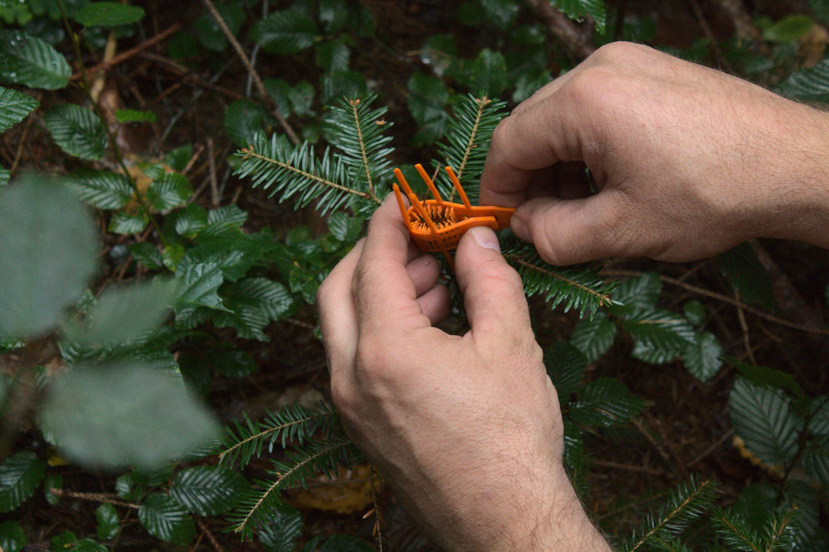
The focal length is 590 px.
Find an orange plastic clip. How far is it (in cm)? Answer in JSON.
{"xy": [444, 215], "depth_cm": 27.7}
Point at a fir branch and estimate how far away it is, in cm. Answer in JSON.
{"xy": [300, 173], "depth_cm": 28.2}
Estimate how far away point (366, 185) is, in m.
0.297
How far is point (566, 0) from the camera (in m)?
0.299
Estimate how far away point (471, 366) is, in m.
0.237
